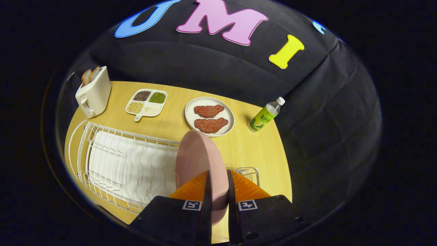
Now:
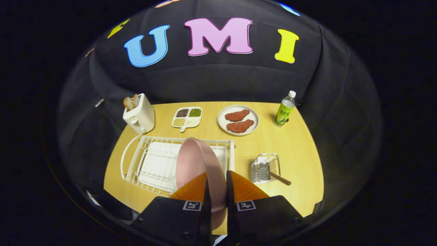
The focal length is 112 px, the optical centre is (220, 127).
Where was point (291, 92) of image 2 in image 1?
[280, 99]
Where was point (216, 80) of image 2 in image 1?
[194, 65]
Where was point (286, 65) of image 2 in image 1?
[276, 69]
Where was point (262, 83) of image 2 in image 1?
[243, 80]
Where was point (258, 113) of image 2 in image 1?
[233, 112]
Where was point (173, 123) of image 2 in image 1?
[128, 108]
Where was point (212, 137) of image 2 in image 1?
[174, 134]
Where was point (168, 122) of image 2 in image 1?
[122, 105]
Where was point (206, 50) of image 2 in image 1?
[199, 29]
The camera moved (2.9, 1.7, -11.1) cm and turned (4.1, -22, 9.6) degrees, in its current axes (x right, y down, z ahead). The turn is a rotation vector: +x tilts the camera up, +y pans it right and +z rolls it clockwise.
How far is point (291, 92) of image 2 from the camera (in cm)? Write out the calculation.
Same point in image 1: (280, 99)
Lens distortion: too large to triangulate
Depth ~ 37.5 cm
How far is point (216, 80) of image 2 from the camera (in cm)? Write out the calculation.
Same point in image 1: (194, 65)
Lens distortion: too large to triangulate
Depth ~ 61.8 cm
